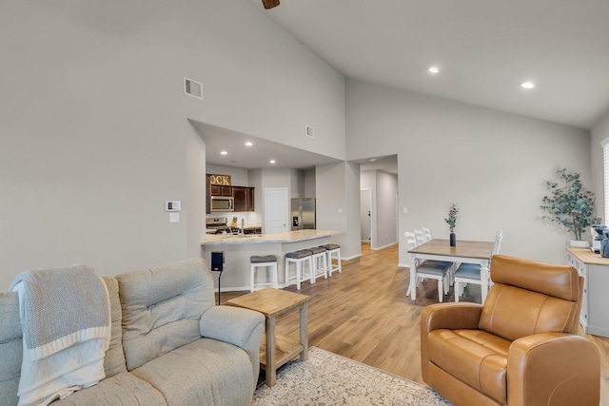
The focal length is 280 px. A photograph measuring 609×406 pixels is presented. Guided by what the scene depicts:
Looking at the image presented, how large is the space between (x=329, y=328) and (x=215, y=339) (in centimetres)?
162

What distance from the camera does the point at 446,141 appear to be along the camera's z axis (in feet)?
19.6

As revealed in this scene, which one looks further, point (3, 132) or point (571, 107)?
point (571, 107)

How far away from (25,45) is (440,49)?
4.53 m

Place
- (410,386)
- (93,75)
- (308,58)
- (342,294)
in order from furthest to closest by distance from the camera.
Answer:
(308,58), (342,294), (93,75), (410,386)

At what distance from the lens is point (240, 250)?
4.76 meters

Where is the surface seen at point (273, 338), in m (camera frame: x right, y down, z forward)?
(-0.24, 1.06, 2.17)

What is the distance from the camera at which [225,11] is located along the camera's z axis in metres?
4.21

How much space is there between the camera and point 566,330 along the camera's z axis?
1804 mm

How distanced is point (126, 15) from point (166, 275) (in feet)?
9.85

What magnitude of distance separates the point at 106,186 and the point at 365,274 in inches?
187

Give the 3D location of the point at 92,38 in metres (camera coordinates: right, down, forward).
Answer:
(-2.18, -1.70, 2.87)

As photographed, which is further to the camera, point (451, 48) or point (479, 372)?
point (451, 48)

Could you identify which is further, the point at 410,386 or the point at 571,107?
the point at 571,107

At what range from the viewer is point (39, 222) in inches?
100

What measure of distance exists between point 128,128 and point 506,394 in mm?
3988

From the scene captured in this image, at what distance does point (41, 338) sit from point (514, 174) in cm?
678

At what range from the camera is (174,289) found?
6.79 feet

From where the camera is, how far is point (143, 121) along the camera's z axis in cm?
325

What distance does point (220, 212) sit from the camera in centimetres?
798

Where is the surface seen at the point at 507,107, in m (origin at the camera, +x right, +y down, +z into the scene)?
(3.68, -1.72, 5.04)

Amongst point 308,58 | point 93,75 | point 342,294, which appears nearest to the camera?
point 93,75

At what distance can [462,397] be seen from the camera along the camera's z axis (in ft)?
5.92
